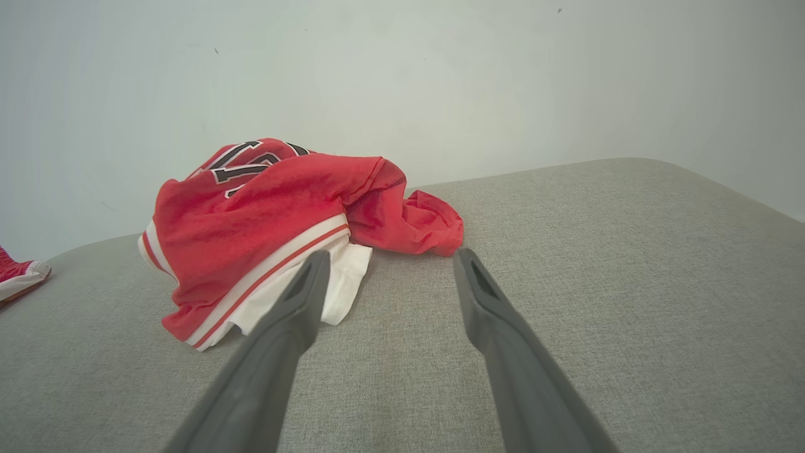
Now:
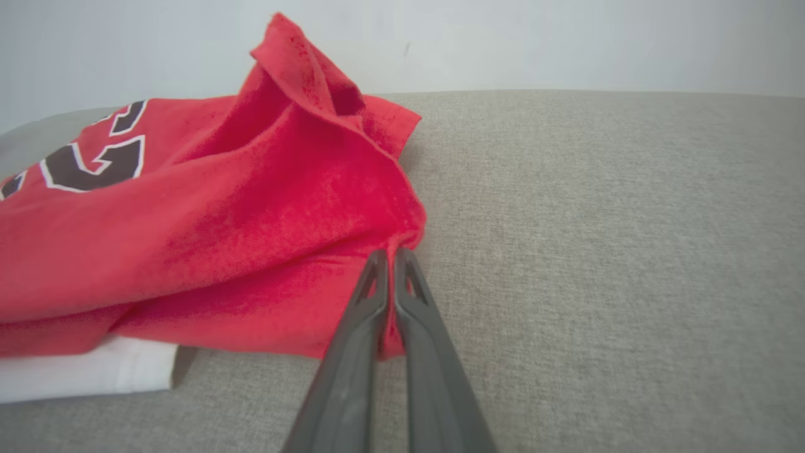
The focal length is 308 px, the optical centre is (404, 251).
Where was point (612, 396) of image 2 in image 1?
[448, 303]
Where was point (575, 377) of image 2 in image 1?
[434, 300]
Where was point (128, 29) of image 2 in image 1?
[147, 174]
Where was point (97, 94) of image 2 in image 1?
[112, 223]
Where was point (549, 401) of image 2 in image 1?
[422, 309]
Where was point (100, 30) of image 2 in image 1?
[122, 176]
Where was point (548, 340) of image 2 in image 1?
[424, 290]
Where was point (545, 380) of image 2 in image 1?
[421, 303]
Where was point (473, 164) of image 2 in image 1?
hidden
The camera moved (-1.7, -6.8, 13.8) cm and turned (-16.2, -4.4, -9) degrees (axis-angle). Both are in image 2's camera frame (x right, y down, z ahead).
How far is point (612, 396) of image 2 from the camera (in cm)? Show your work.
Match in image 1: (448, 303)
Lens distortion: small
Corrected for the turn = (448, 303) rotated by (16.2, 4.4, 9) degrees = (470, 224)
Shift in y = 224 - 396 = -172 px
Pixels from centre = 224 - 251 = -27 px
Depth = (focal length · move down - pixels from centre · move ahead) / shift = (308 · (-6.8) - (-27) · 13.8) / (-172) = (-2094.4 - (-372.6)) / (-172) = -1721.8 / (-172) = 10.0 cm
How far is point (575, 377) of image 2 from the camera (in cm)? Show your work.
Match in image 1: (434, 300)
Lens distortion: small
Corrected for the turn = (434, 300) rotated by (16.2, 4.4, 9) degrees = (457, 219)
Shift in y = 219 - 377 = -158 px
Pixels from centre = 219 - 251 = -32 px
Depth = (focal length · move down - pixels from centre · move ahead) / shift = (308 · (-6.8) - (-32) · 13.8) / (-158) = (-2094.4 - (-441.6)) / (-158) = -1652.8 / (-158) = 10.5 cm
